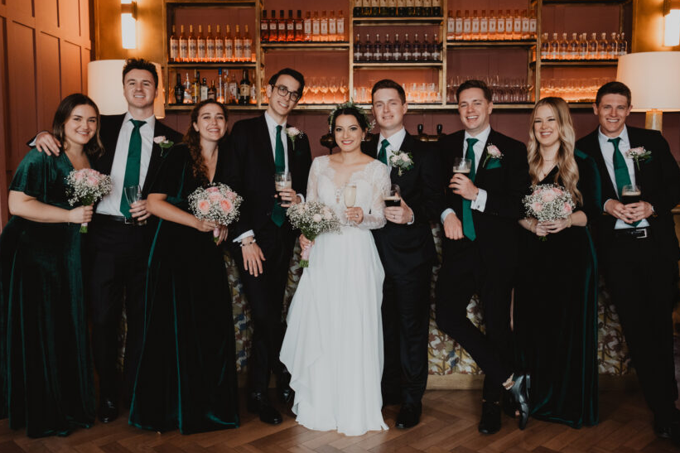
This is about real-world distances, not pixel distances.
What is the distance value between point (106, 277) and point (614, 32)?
553 centimetres

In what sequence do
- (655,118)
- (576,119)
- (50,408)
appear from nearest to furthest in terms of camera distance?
(50,408) < (655,118) < (576,119)

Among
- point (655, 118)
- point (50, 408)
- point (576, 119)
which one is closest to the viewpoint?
point (50, 408)

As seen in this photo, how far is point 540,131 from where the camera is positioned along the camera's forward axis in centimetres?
285

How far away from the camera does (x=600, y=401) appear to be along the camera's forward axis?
327cm

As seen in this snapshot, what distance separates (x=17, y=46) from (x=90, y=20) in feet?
5.83

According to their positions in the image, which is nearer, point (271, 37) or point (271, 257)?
point (271, 257)

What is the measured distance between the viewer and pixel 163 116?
219 inches

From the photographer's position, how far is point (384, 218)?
2.86 m

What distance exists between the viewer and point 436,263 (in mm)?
3247

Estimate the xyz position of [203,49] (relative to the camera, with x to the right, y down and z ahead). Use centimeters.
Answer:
(-136, -176, 582)

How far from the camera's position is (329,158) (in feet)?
9.77

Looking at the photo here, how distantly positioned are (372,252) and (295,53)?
3.81m

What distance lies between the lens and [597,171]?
2.86 meters

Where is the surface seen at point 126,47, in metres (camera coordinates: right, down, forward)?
(-2.08, -1.74, 5.69)

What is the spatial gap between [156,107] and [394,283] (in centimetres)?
332

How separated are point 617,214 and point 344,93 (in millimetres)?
3588

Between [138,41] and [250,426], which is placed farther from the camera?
[138,41]

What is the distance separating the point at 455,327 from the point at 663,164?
128cm

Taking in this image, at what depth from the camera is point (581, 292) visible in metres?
2.91

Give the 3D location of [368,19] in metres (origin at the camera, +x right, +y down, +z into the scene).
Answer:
(0.28, -2.01, 5.69)

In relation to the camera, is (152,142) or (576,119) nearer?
(152,142)

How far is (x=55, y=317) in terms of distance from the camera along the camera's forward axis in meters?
2.81
